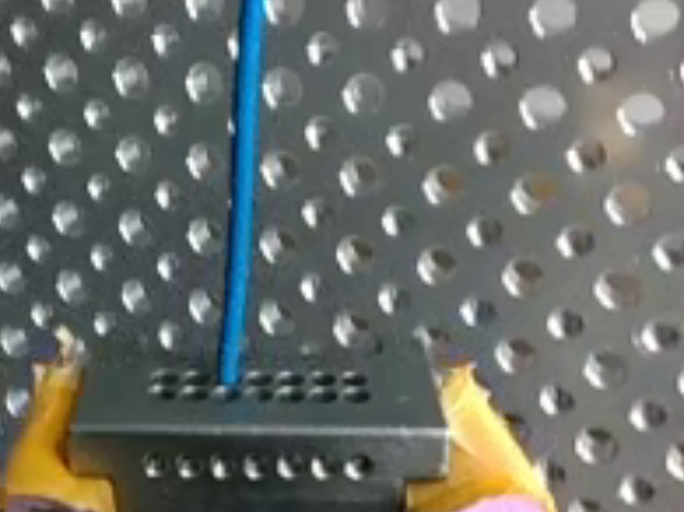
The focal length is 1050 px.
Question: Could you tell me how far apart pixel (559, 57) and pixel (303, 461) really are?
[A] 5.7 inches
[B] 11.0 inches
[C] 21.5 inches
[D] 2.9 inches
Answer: [A]

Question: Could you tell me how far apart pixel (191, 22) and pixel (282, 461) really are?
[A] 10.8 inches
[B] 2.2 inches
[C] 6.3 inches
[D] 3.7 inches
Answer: [C]

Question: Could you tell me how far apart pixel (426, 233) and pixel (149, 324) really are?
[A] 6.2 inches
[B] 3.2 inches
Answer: [B]

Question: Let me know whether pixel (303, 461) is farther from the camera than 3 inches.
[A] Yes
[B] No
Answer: [A]

